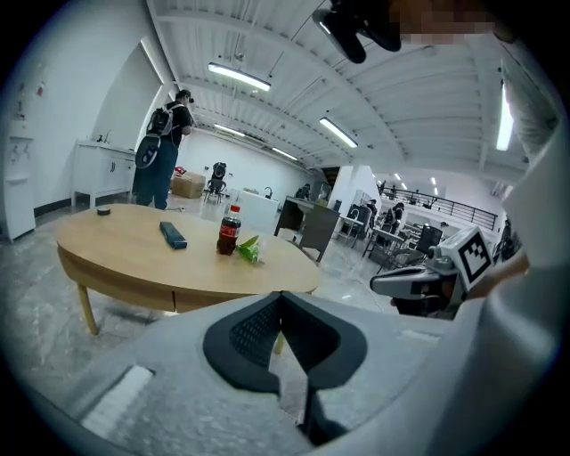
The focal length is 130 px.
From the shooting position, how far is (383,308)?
3.641ft

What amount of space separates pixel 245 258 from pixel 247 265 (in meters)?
0.040

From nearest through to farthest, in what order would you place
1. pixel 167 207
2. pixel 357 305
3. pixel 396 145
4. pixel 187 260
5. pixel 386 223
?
pixel 187 260 → pixel 357 305 → pixel 167 207 → pixel 396 145 → pixel 386 223

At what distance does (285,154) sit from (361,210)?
3.673 meters

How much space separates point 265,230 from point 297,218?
0.686 m

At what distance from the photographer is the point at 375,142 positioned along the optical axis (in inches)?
105.67

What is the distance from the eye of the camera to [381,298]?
4.246 ft

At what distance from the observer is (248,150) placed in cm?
484.7

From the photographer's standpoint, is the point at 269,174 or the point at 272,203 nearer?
the point at 272,203

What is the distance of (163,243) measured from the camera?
13.09 inches

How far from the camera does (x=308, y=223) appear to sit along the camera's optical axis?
1599 mm

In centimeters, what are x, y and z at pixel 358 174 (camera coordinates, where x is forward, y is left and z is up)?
(412.1, -263.6, 184.1)

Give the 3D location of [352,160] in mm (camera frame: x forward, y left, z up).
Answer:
(4199, -2493, 2373)

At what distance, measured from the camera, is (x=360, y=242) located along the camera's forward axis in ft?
14.019

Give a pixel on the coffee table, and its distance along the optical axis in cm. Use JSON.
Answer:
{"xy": [178, 264], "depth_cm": 29.1}

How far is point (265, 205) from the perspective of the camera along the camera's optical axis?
112.79 inches

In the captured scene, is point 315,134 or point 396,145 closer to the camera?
point 396,145

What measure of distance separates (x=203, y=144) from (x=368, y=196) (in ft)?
22.714

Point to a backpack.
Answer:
(158, 123)
